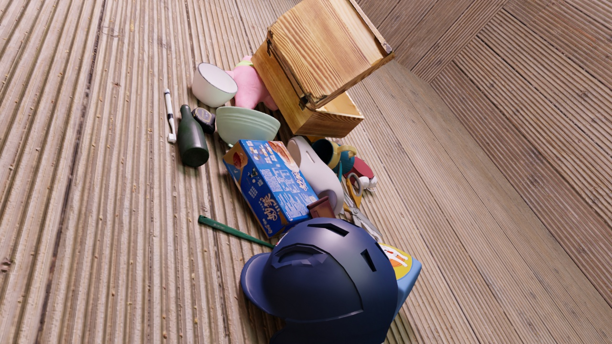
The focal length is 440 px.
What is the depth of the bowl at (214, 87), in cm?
111.3
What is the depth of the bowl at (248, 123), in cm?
100.9
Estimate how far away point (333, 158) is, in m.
1.144
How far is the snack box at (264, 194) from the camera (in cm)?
94.2
